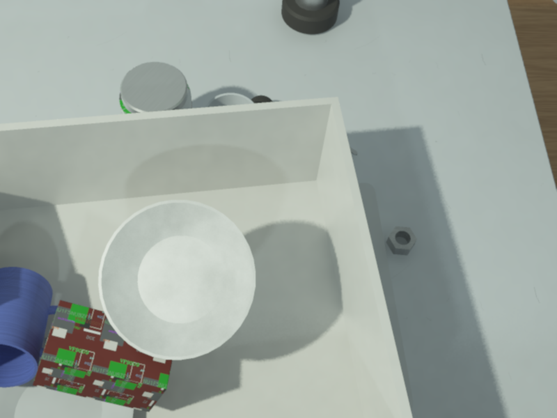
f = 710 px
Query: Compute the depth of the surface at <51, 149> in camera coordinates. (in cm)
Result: 81.8 cm.
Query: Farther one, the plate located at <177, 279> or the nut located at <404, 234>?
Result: The nut.
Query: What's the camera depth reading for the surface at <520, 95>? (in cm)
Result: 106.2 cm.
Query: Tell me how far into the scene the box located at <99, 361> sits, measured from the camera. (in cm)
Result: 69.9 cm.
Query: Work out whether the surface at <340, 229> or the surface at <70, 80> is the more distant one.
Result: The surface at <70, 80>.
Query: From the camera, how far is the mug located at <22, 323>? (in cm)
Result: 74.8 cm.
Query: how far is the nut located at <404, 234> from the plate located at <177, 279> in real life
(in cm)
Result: 32.6 cm.
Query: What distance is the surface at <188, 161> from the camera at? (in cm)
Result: 88.0 cm.
